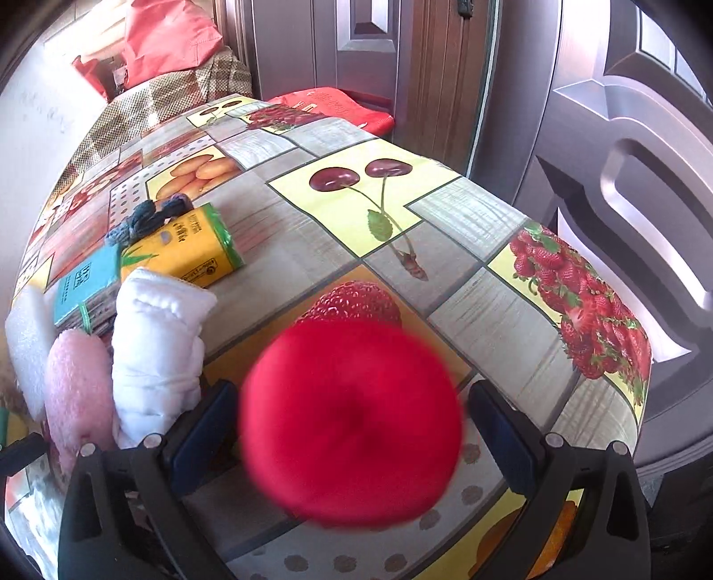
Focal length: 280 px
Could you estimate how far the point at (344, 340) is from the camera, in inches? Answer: 3.2
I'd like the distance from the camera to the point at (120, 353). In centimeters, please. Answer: 7.3
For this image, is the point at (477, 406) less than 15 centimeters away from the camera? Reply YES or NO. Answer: YES
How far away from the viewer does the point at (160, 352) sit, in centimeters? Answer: 7.8
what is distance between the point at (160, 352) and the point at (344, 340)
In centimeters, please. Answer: 6.5
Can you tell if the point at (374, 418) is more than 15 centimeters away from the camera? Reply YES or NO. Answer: NO
